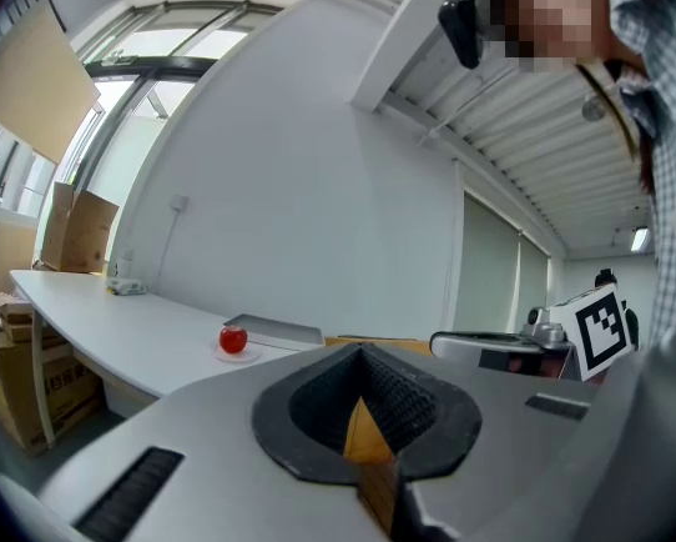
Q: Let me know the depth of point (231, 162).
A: Maybe 95.0 centimeters.
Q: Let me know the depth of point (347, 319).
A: Maybe 115.9 centimeters.
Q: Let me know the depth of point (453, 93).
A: Maybe 98.6 centimeters.
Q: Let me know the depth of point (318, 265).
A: Maybe 110.9 centimeters.
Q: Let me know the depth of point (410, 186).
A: Maybe 130.7 centimeters.
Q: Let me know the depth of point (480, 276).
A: Maybe 183.1 centimeters.
